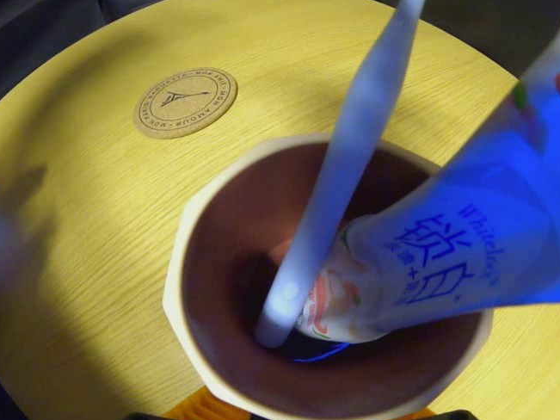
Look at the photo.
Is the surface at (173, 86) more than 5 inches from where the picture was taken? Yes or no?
Yes

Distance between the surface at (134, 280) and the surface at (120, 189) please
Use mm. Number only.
77

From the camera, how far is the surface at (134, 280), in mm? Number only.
153

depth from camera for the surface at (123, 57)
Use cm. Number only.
27.5

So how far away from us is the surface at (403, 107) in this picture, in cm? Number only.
19.4

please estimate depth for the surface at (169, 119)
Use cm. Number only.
20.5

